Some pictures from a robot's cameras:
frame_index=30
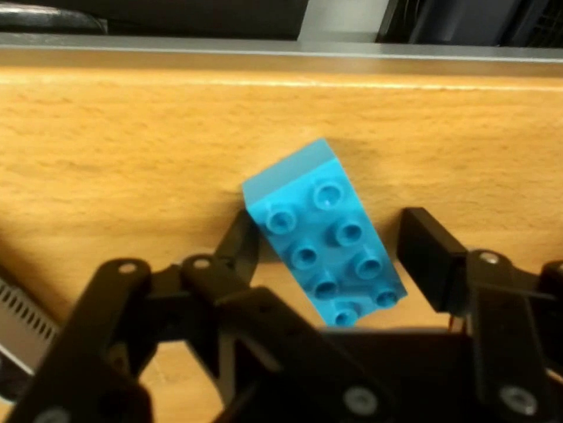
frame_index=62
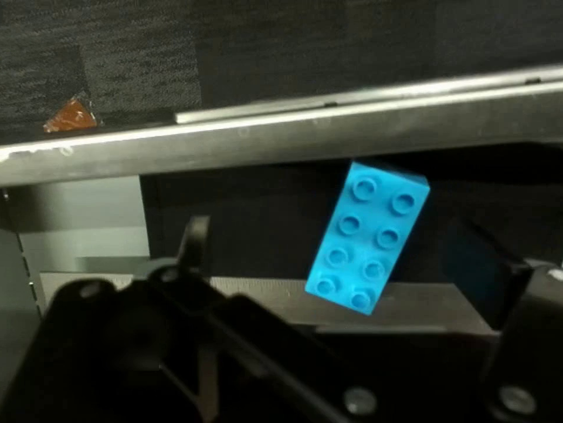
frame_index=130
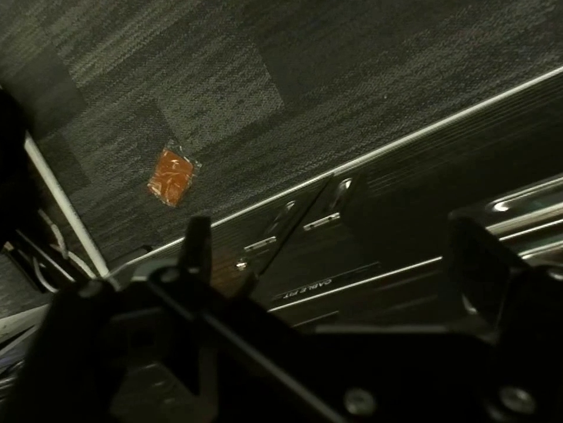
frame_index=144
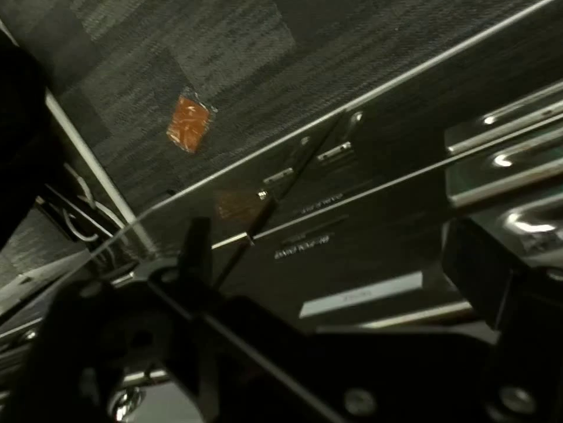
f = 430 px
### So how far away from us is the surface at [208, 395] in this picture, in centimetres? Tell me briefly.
It's about 9.9 cm away.

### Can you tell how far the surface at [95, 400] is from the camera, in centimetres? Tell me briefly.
Roughly 7.7 cm.

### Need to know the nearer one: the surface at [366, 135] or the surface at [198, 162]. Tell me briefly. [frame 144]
That would be the surface at [366, 135].

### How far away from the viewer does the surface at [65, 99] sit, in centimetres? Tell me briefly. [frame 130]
It's 121.0 cm away.

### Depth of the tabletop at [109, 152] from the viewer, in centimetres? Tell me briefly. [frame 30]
Close to 14.7 cm.

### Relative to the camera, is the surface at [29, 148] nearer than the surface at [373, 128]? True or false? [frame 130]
False.

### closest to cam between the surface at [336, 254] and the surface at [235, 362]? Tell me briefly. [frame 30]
The surface at [235, 362] is nearer the lens.

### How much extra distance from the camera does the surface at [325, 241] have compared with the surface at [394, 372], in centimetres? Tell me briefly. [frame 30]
Roughly 6.9 cm farther from the camera.

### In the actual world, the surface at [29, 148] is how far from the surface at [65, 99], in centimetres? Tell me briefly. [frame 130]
roughly 18.9 cm

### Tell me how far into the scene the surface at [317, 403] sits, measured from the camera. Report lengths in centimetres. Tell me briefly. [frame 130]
Approximately 6.9 cm.

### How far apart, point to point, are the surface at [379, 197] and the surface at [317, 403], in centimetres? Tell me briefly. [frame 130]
I'd say 48.0 cm.

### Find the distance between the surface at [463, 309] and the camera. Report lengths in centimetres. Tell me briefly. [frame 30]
It's roughly 9.6 cm from the lens.

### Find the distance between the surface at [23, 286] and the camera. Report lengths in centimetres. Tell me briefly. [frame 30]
About 17.2 cm.

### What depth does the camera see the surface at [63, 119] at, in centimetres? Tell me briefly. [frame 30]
Depth: 13.9 cm.

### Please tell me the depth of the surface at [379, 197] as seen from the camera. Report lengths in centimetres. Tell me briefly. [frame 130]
Its depth is about 53.3 cm.

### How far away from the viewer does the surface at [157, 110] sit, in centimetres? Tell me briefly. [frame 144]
124.8 cm, roughly.

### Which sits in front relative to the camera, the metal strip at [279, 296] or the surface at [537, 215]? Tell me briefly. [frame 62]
The nearer one is the surface at [537, 215].

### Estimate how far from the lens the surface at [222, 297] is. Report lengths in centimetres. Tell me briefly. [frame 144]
Roughly 9.7 cm from the viewpoint.

